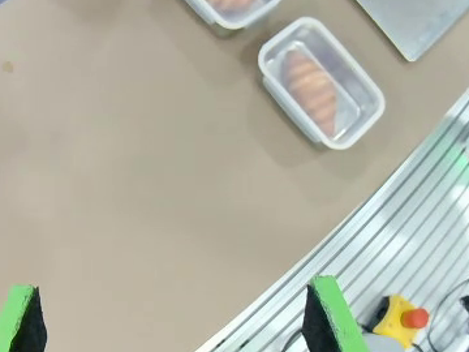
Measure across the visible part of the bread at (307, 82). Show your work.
Real size ≈ 12.1 cm
Edge pixels: (285, 57), (335, 115)
Size in pixels = √((335 − 285)² + (115 − 57)²) = 77 px
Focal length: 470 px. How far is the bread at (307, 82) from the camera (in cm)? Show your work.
Depth = focal length × real size / size in pixels = 470 × 12.1 / 77 = 73.9 cm
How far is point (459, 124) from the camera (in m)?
0.902
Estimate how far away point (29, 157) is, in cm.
64.9
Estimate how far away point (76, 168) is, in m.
0.654
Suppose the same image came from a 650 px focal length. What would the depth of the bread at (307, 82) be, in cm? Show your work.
Depth = focal length × real size / size in pixels = 650 × 12.1 / 77 = 102.1 cm
